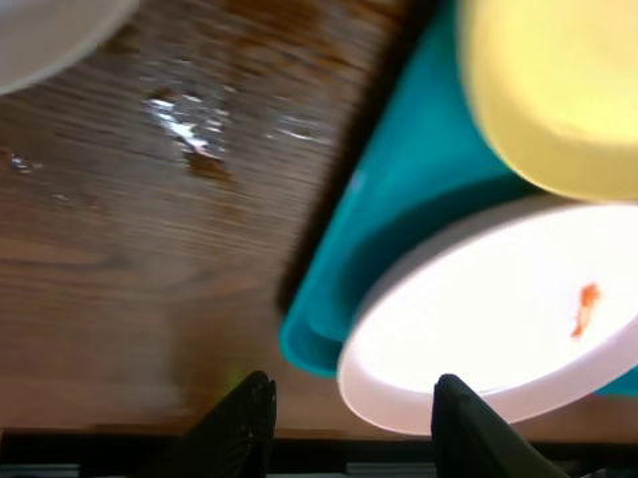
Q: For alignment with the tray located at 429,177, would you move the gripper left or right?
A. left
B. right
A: B
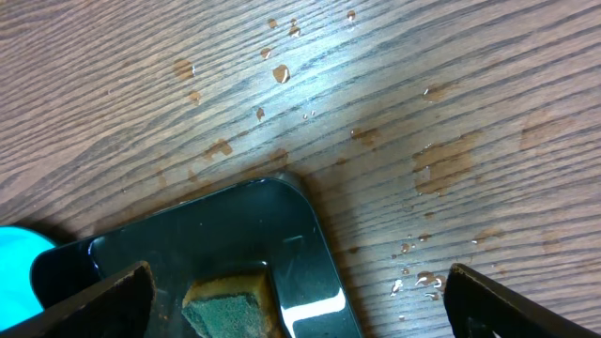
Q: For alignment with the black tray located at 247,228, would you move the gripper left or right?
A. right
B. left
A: B
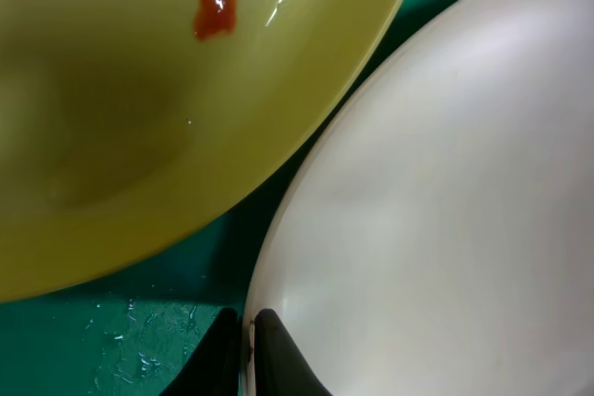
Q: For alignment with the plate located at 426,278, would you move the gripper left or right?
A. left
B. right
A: B
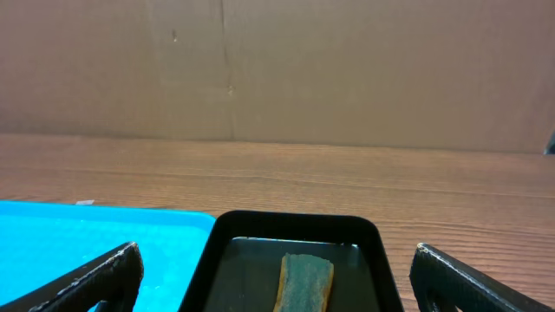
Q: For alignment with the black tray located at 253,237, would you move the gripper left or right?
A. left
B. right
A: A
